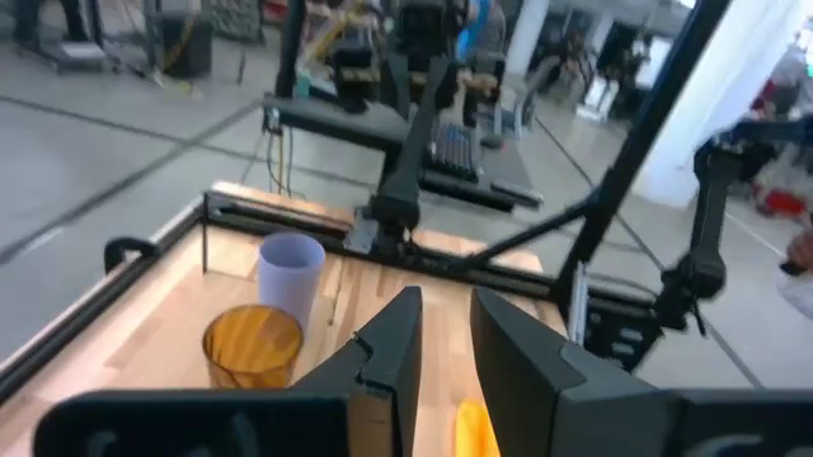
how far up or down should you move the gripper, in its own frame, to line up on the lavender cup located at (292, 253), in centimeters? down: 15.0 centimeters
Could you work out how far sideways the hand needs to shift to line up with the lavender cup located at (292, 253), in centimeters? left: 16.3 centimeters
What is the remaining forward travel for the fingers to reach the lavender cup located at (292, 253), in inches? about 15.4 inches
